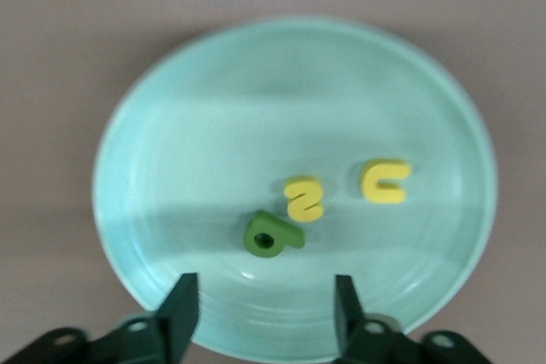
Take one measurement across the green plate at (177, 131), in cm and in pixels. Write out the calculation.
True span ≈ 20.0 cm
Opposite edges: (107, 258), (481, 121)
Span in pixels = √((481 - 107)² + (258 - 121)²) = 398 px
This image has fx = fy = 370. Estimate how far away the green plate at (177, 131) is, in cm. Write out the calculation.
Distance = focal length × true span / span in pixels = 370 × 20.0 / 398 = 18.6 cm
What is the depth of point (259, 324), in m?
0.23
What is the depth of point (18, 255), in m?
0.22
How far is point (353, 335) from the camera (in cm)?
11.1
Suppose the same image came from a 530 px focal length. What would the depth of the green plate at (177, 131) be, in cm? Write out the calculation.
Distance = focal length × true span / span in pixels = 530 × 20.0 / 398 = 26.6 cm
